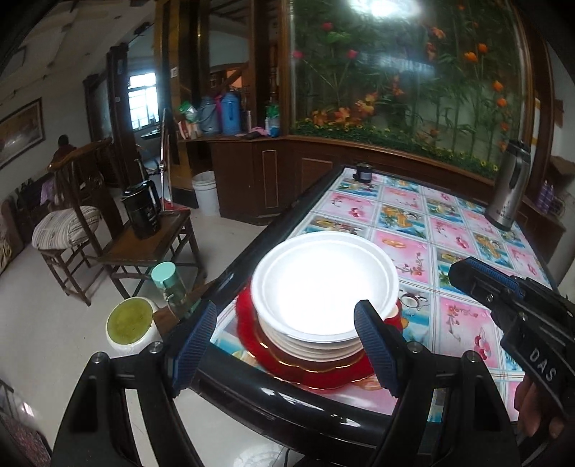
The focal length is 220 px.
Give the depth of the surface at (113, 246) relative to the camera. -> Estimated at 33.4 inches.
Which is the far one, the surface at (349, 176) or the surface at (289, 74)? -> The farther one is the surface at (289, 74).
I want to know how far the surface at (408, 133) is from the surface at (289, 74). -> Best guess: 36.0 inches.
